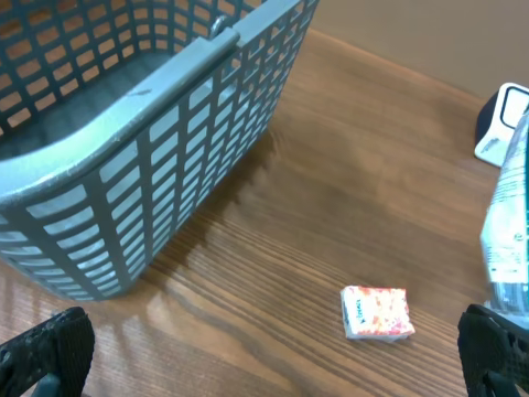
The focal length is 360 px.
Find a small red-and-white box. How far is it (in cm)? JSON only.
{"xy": [377, 313], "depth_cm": 39.0}
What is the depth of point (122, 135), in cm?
14.7
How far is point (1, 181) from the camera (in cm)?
13.0
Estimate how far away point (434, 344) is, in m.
0.41
